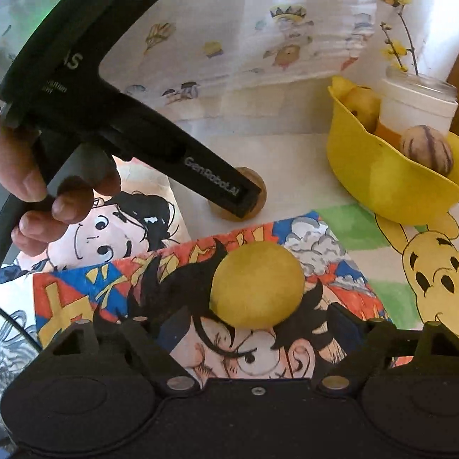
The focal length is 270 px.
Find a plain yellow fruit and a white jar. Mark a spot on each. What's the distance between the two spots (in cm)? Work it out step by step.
Plain yellow fruit: at (257, 286), depth ~ 14.9 cm
White jar: at (418, 102), depth ~ 17.8 cm
Gap across the image ~ 20.6 cm
Depth gap = 17.8 - 14.9 = 2.9 cm
Distance = sqrt(gap across the image**2 + depth gap**2) = sqrt(20.6**2 + 2.9**2) = 20.8 cm
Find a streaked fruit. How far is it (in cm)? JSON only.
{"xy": [427, 150], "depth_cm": 16.7}
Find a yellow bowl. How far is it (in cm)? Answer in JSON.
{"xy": [379, 177], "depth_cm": 21.8}
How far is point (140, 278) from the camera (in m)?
0.181
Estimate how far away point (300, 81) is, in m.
0.268
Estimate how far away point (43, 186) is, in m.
0.090
